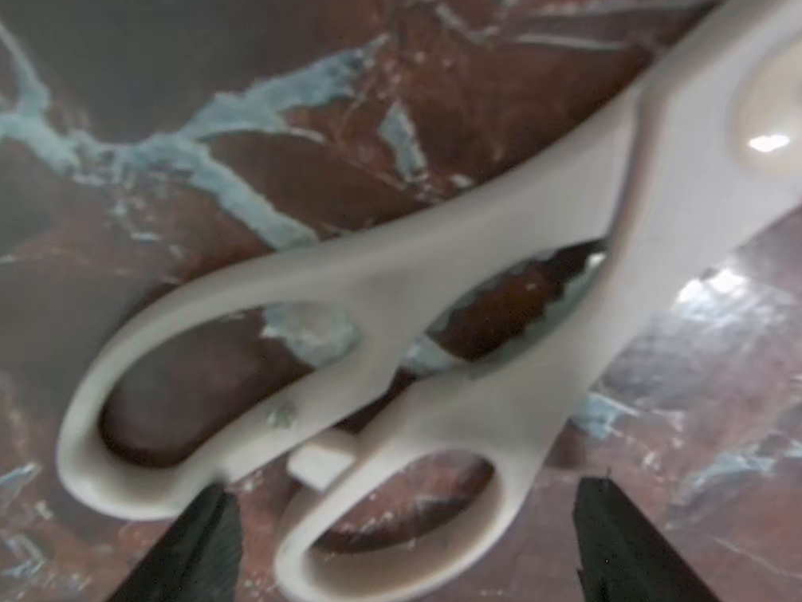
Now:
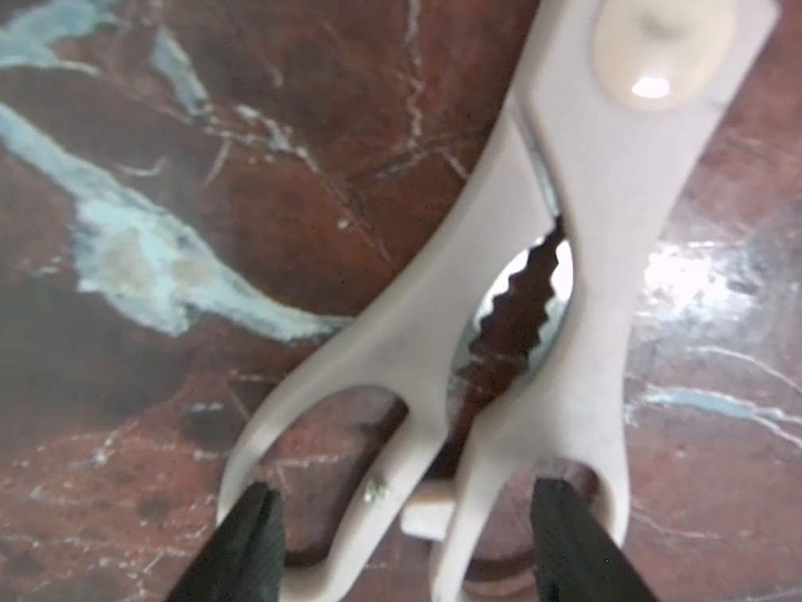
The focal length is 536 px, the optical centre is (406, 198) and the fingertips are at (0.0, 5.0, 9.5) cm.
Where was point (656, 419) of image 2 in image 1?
[793, 471]
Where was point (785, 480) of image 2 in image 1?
out of view
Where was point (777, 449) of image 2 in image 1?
out of view
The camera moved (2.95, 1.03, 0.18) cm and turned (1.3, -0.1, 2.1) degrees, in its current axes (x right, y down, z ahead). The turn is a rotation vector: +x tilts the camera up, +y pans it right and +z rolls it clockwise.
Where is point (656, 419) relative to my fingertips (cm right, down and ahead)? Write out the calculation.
Same point in image 1: (793, 471)
Lens distortion: small
Without the rotation = (793, 471) rotated by (-1.3, 0.1, -2.1) degrees = (809, 472)
Shift in x = 809 - 656 = 153 px
Pixels from centre = 809 - 406 = 403 px
Depth = (focal length · move right - pixels from centre · move ahead) / shift = (536 · 2.95 - 403 · 0.18) / 153 = (1581.2 - 72.54) / 153 = 1508.66 / 153 = 9.9 cm
Right of the camera ≈ 4.6 cm
Down from the camera ≈ 3.8 cm
Offset = (right, down, depth) - fingertips = (4.6, 3.8, 9.9) - (0.0, 5.0, 9.5) = (4.6, -1.2, 0.4) cm
Is that point where the fingertips would close? maybe
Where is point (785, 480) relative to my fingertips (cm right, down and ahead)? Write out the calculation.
Same point in image 1: out of view, so can't triangulate
Estimated depth ≈ 10.6 cm
Right of the camera ≈ 7.5 cm
Down from the camera ≈ 5.2 cm
Offset = (right, down, depth) - fingertips = (7.5, 5.2, 10.6) - (0.0, 5.0, 9.5) = (7.5, 0.2, 1.1) cm
Is that point where the fingertips would close? no
